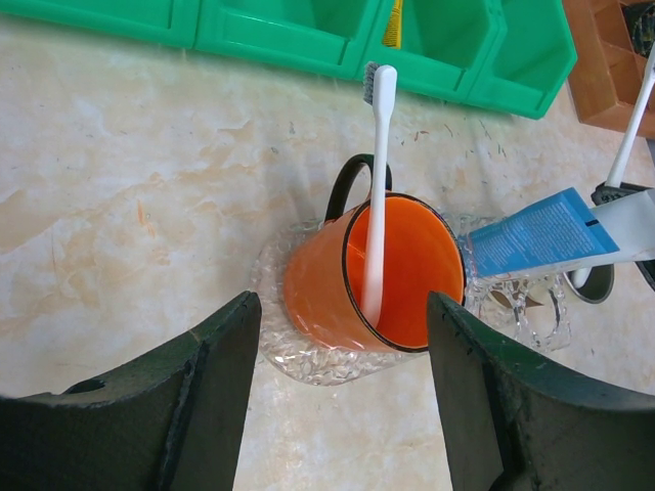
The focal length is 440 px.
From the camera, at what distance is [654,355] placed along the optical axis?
51.6 cm

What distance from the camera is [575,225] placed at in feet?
0.76

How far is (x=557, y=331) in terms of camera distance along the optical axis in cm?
30.5

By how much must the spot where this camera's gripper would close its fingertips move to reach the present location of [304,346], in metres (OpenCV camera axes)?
(-0.020, 0.048, 0.149)

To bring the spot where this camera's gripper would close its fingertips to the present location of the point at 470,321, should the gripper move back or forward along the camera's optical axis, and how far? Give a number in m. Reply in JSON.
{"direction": "back", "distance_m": 0.037}

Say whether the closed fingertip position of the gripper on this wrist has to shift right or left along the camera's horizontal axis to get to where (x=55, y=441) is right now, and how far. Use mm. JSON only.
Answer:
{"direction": "left", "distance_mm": 35}

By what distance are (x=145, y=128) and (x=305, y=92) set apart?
0.421 feet

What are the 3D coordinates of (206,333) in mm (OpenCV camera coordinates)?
(-28, 21, 104)

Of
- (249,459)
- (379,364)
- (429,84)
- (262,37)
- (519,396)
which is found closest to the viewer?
(519,396)

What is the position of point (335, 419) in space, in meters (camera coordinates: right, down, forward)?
(0.005, 0.118, 0.298)

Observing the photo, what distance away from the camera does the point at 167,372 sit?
81 mm

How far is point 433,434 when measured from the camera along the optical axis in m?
0.33

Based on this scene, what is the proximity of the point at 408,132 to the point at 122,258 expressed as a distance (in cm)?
26.2

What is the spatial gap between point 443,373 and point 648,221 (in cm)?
19.0

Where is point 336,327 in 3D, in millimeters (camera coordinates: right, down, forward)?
(5, 46, 245)

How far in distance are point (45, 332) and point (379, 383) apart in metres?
0.21

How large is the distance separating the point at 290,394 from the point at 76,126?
0.685ft

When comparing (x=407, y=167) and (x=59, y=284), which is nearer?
(x=59, y=284)

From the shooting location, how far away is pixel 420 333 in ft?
0.83

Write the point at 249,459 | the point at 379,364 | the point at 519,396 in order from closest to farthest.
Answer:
the point at 519,396
the point at 249,459
the point at 379,364

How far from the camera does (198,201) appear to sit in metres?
0.29

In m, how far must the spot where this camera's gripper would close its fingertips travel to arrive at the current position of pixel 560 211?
0.15

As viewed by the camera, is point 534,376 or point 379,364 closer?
point 534,376

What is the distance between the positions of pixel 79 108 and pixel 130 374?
24.0 centimetres

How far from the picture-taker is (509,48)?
484 millimetres

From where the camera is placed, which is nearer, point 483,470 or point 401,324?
point 483,470

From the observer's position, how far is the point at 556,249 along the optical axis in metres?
0.24
